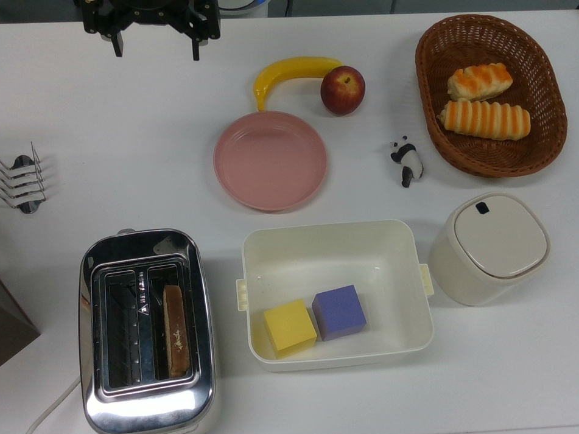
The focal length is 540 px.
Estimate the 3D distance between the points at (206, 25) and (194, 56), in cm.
6.2
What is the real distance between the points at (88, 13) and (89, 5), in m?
0.013
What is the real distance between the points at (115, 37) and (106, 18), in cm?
2.2
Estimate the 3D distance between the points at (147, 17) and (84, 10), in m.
0.066
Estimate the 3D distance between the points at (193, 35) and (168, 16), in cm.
4.4
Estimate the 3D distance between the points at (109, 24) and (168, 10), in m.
0.075
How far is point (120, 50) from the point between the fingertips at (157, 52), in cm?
4.4
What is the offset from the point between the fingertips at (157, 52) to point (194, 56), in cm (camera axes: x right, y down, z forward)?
4.6, 0.8, -0.8
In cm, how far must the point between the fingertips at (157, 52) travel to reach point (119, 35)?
4.9
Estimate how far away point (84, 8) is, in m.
0.583
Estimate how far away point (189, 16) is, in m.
0.617
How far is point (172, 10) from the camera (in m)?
0.587
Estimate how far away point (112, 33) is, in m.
0.622
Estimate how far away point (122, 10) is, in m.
0.587
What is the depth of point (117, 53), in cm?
65.8
